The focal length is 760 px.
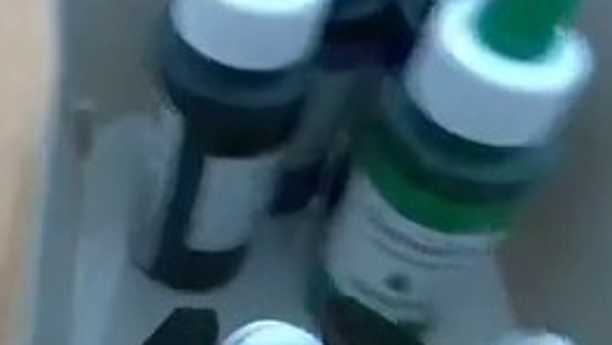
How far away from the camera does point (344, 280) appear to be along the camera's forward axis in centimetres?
18.3

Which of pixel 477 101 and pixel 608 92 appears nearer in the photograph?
pixel 477 101

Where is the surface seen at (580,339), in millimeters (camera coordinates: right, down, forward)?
(67, 41, 197)

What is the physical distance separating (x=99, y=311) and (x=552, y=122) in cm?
11.8

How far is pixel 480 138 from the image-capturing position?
14.5cm

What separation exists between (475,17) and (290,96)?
3.7cm

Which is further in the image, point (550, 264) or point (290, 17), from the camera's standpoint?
point (550, 264)

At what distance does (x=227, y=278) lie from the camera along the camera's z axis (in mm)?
202

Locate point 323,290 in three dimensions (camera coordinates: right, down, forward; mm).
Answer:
(4, 30, 195)

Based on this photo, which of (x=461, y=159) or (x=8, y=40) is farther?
(x=8, y=40)

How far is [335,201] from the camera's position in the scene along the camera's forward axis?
213 mm

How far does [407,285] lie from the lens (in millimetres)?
173

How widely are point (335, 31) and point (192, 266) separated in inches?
2.68

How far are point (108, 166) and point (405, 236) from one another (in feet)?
0.321

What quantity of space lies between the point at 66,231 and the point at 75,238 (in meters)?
0.014

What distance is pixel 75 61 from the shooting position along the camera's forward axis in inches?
7.82

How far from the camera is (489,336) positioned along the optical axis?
0.217 m

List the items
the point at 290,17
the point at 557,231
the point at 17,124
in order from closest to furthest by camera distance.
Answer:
the point at 290,17
the point at 557,231
the point at 17,124

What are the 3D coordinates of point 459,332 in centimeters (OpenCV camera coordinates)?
(4.1, 4.4, 21.6)

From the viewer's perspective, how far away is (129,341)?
0.623 feet

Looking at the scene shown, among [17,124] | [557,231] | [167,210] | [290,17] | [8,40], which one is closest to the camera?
[290,17]

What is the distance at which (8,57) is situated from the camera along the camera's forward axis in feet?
0.814

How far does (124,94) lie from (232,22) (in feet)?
0.301
